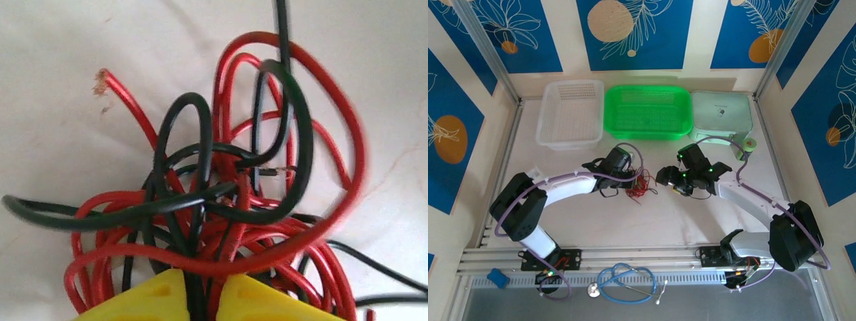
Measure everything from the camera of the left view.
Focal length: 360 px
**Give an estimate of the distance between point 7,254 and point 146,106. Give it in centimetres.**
About 7.0 centimetres.

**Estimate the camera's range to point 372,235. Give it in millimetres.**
About 173 millimetres.

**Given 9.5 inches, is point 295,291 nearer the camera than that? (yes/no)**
Yes

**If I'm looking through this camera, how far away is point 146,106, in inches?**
5.3 inches.

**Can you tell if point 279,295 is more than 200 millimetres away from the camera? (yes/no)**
No

